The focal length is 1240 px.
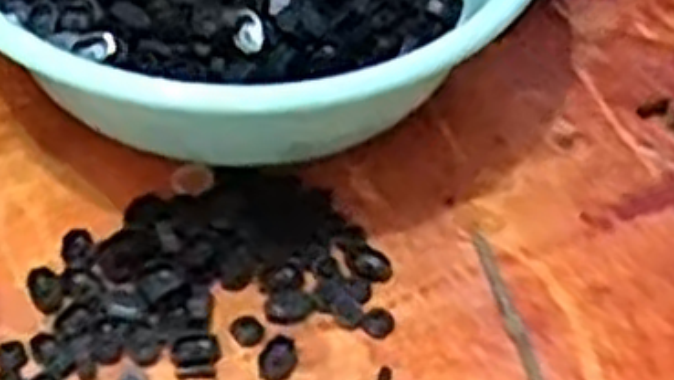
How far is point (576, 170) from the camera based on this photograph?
0.621 meters

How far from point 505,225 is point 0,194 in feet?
0.797

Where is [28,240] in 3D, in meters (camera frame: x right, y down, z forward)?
(-0.144, 0.023, 0.573)

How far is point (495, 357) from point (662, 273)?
97 mm

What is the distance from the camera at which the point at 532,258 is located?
585 mm

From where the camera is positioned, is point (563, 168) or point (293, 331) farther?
point (563, 168)

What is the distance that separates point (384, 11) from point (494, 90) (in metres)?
0.071

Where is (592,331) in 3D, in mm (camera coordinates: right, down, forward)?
(115, 64, 558)

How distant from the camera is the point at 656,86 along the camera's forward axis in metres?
0.666

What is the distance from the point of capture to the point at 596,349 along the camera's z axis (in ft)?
1.813

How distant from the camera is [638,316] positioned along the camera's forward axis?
56.8 centimetres

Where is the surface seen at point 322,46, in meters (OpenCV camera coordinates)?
(-0.007, -0.072, 0.630)

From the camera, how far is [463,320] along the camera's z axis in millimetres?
560

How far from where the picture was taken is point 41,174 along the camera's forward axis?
0.601m

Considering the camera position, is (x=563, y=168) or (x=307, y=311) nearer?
(x=307, y=311)

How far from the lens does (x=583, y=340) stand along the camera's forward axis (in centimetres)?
55.4

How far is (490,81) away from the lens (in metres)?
0.658

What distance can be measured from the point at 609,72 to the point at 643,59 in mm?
24

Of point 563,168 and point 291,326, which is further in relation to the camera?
point 563,168

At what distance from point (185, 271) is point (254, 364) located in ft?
0.182
